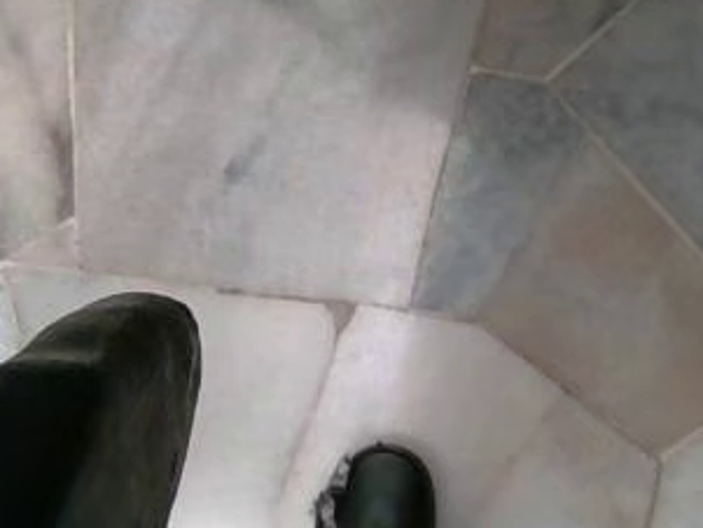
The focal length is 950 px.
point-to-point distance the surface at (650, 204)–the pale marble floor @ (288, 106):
265 millimeters
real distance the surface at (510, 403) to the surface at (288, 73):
280 millimeters
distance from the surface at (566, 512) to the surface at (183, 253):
322 millimeters
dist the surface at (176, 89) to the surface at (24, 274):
169 millimeters
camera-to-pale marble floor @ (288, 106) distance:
675 millimeters
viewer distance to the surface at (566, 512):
637 millimeters
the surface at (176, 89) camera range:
684 millimeters
